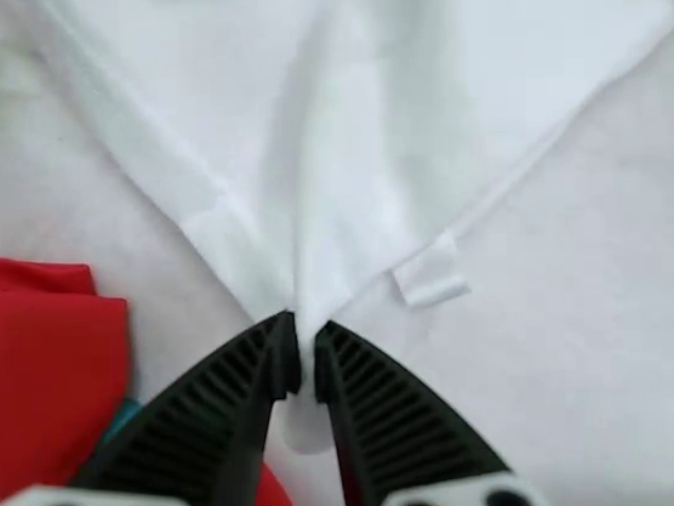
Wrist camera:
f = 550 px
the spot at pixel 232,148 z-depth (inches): 6.2
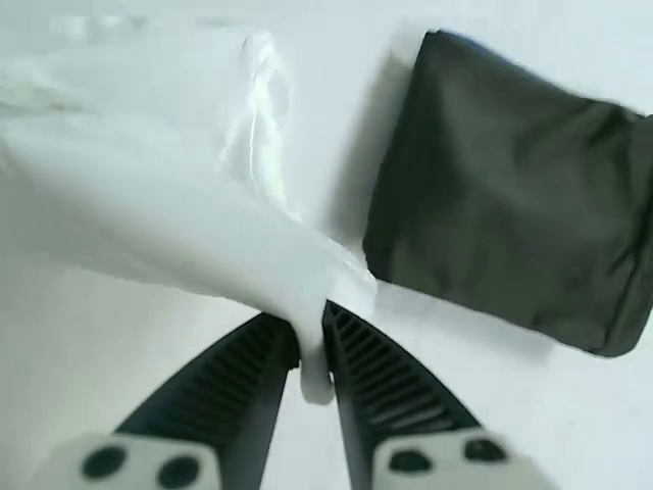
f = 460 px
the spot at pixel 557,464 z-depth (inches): 11.5
